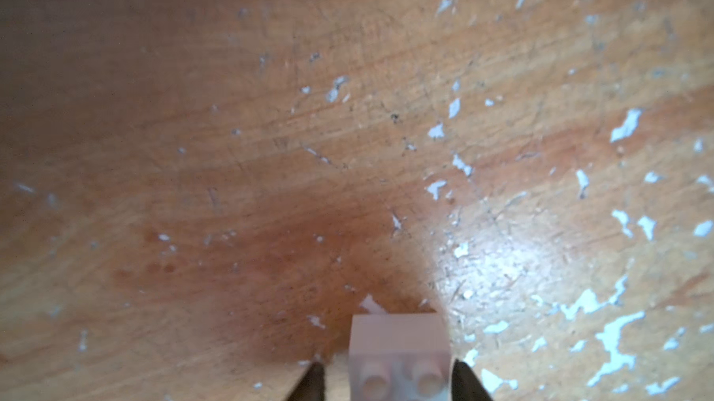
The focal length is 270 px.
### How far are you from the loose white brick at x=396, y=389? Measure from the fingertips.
1.2 cm.

